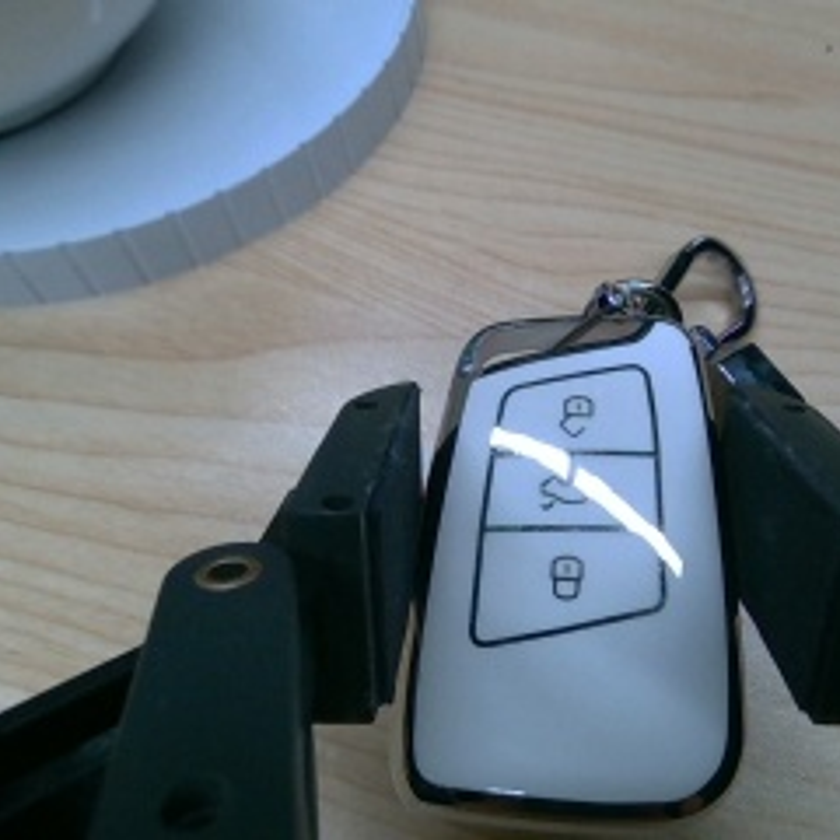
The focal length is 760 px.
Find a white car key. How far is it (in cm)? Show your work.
Position in the image: (575, 698)
Opposite edges: (428, 567), (722, 567)
Apparent span = 722 - 428 = 294 px
Physical span ≈ 3.1 cm
Distance = focal length * physical span / apparent span = 760 * 3.1 / 294 = 8.0 cm
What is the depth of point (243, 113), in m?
0.16
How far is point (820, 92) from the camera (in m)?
0.19
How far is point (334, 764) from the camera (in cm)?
11.0
